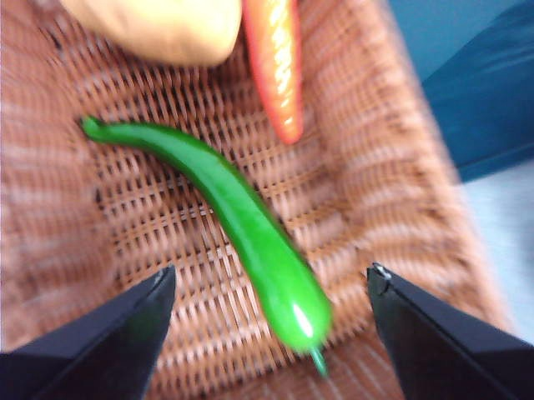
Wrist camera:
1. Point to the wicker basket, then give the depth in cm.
(x=367, y=183), 22 cm
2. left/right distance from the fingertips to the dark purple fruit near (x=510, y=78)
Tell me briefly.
No dark purple fruit in view, so I can't say.
